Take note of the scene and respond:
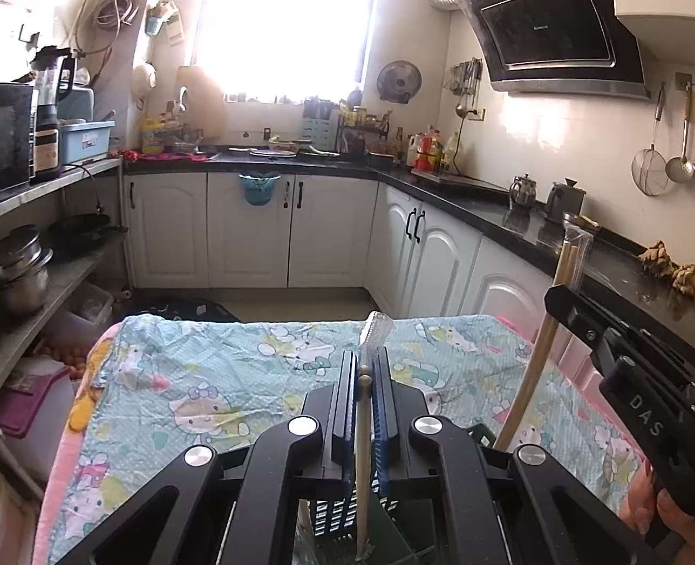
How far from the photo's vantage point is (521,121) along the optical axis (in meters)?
1.320

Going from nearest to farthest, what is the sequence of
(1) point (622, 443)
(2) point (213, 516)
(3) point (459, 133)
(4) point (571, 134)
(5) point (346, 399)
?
(2) point (213, 516)
(5) point (346, 399)
(1) point (622, 443)
(4) point (571, 134)
(3) point (459, 133)

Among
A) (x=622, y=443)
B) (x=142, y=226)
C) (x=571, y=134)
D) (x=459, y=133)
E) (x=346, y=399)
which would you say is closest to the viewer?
(x=346, y=399)

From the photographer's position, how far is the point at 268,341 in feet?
1.708

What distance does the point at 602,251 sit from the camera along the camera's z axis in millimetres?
749

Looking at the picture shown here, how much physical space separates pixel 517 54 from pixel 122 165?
73.22 inches

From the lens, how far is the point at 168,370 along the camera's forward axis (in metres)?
0.416

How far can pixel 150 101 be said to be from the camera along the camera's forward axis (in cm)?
151.1

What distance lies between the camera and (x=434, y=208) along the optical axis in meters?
1.129

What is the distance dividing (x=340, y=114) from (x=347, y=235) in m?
0.826

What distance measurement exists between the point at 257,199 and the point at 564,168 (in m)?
1.340

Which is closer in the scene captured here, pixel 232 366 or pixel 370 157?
pixel 232 366

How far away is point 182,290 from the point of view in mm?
1574

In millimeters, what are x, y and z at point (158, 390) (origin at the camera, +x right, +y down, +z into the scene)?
(-256, 145, 381)

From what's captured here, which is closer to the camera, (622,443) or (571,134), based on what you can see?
(622,443)

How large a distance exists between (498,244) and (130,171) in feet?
4.973

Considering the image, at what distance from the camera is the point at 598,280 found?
493mm

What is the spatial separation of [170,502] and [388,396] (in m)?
0.067

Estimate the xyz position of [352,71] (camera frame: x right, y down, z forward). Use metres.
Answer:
(0.019, -1.373, 1.857)

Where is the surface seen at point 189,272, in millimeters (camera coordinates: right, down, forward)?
(-794, -52, 1543)

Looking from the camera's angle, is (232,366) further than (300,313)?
No

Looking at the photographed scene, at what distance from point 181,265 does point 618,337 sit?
169.4 centimetres

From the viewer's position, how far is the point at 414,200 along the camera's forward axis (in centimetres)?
126.9
